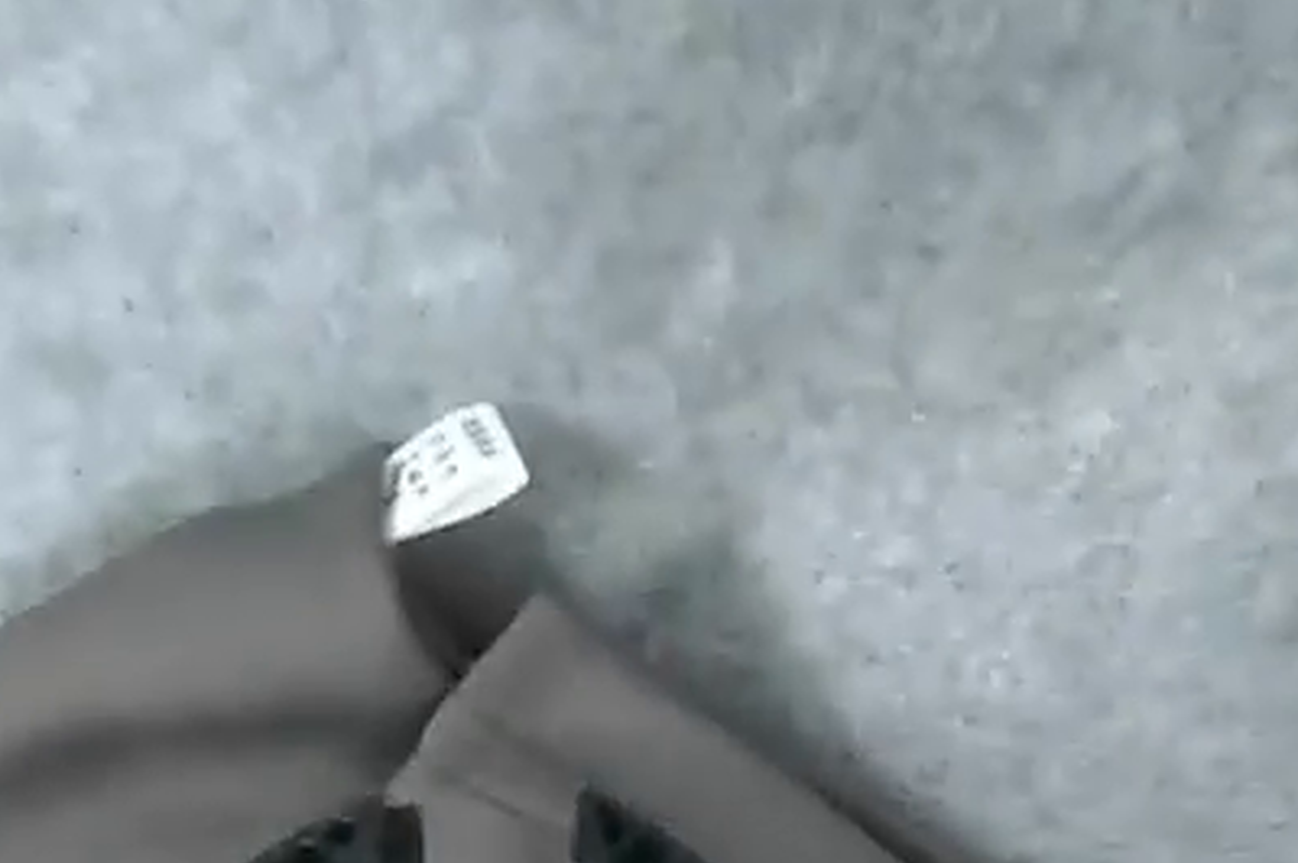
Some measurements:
What is the length of the small white tag at (462,465) at its widest or tallest, whichever is longer? (Unit: millimeters) A rough figure will do. Number only. 15
What is the depth value of the small white tag at (462,465)? (Unit: millimeters) A rough figure will do. Number only. 149
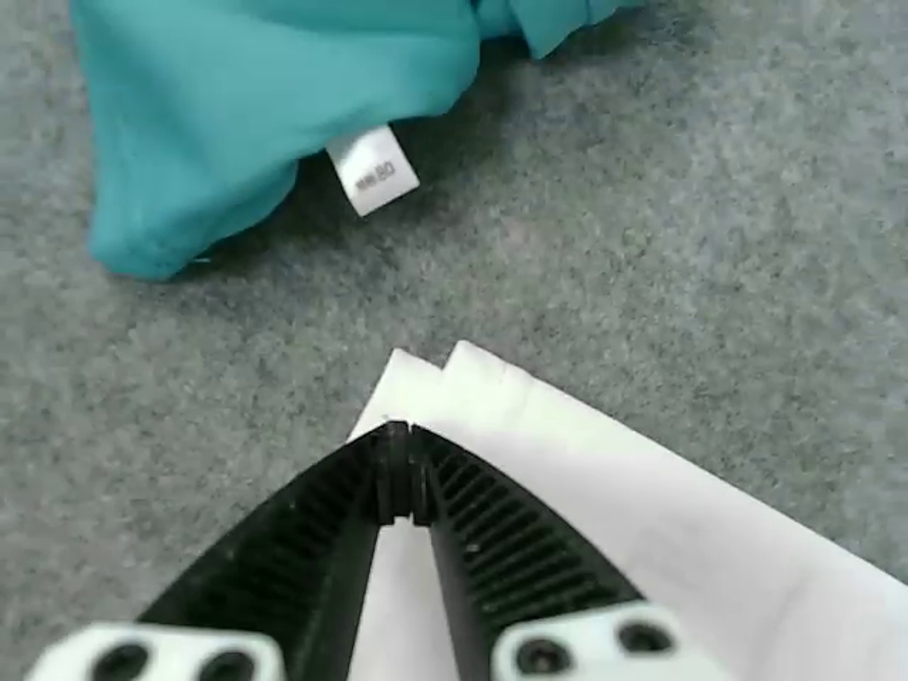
What is the depth value of the small white tag? (Unit: millimeters) A rough figure will do. Number only. 126
